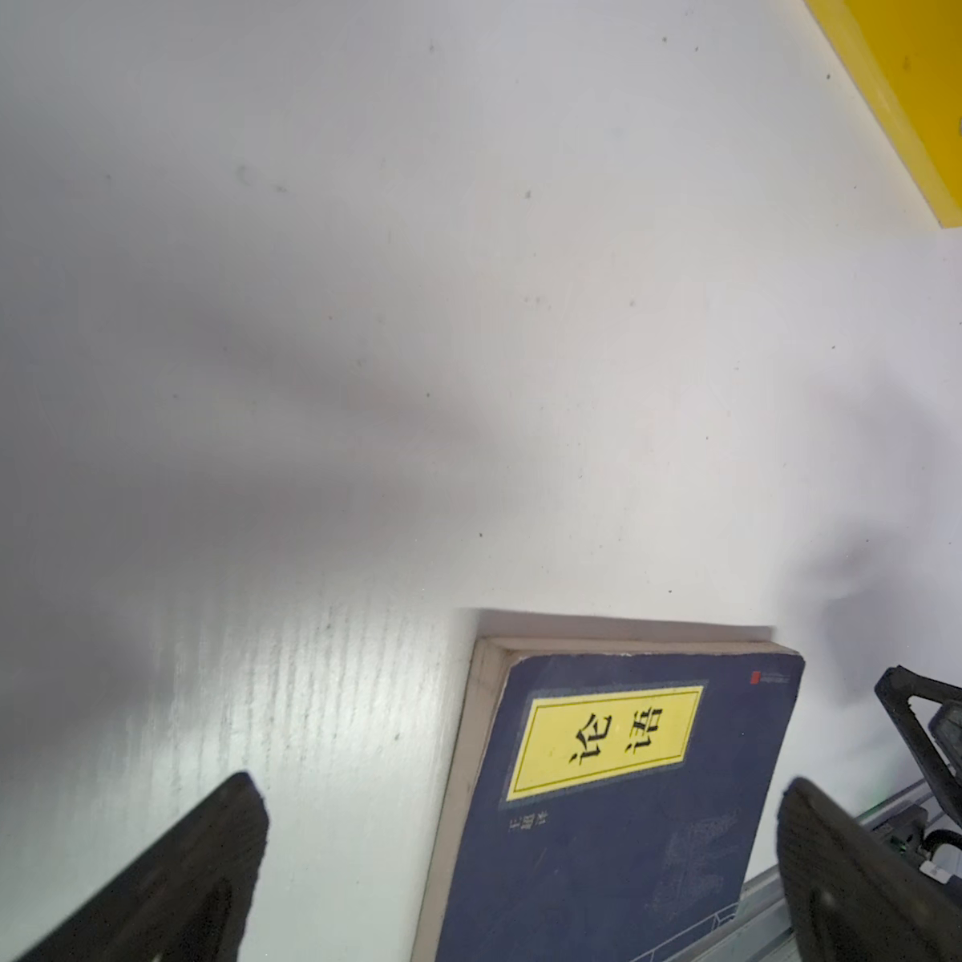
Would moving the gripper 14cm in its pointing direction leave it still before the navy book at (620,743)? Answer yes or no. no
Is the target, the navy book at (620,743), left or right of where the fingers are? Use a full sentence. Relative to my fingers, the navy book at (620,743) is on my right.
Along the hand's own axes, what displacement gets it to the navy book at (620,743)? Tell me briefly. It's 3.5cm right, 7.4cm down and 7.2cm forward.
